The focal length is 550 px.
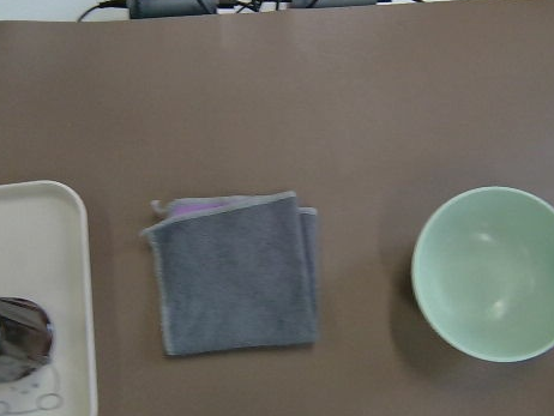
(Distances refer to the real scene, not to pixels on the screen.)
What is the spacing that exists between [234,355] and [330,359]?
0.079m

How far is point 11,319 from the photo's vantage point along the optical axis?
1.314ft

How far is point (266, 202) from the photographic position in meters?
0.475

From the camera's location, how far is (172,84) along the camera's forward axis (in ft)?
1.670

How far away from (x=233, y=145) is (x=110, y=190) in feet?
0.368

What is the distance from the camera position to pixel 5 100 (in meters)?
0.503

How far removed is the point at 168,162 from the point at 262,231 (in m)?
0.105

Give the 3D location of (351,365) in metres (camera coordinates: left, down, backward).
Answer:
(-0.062, 0.130, -0.452)

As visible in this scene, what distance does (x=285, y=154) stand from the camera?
49.4cm

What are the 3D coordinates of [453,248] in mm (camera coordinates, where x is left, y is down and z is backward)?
(-149, 34, -462)

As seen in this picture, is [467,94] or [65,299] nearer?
[65,299]

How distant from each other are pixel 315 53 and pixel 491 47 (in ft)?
0.541

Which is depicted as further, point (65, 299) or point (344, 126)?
point (344, 126)

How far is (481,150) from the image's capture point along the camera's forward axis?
0.497m

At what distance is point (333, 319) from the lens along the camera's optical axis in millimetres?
460

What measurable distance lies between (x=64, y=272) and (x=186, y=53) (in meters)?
0.222

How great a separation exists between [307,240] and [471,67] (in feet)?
0.743

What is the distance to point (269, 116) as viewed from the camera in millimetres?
502

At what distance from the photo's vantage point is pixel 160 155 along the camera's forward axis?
493 mm

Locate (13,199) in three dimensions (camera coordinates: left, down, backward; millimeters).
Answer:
(223, -7, -480)

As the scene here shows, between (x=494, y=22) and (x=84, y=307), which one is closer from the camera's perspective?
(x=84, y=307)
